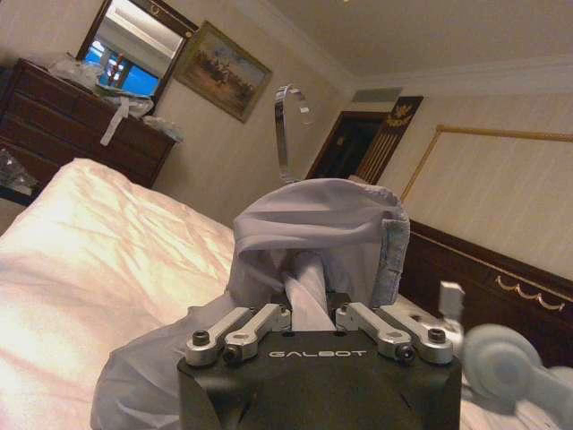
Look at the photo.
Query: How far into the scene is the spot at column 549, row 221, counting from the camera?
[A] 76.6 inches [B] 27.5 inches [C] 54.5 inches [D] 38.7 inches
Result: [A]
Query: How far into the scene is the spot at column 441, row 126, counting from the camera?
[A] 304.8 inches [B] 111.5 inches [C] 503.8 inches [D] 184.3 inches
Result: [B]
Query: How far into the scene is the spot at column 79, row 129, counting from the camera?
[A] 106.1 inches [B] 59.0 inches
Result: [A]
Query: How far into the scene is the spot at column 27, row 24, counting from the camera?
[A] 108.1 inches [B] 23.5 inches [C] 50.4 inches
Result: [A]
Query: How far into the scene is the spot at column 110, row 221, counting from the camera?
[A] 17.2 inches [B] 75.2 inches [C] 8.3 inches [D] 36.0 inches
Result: [D]
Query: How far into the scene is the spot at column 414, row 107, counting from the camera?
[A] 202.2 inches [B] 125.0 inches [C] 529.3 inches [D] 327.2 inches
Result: [B]
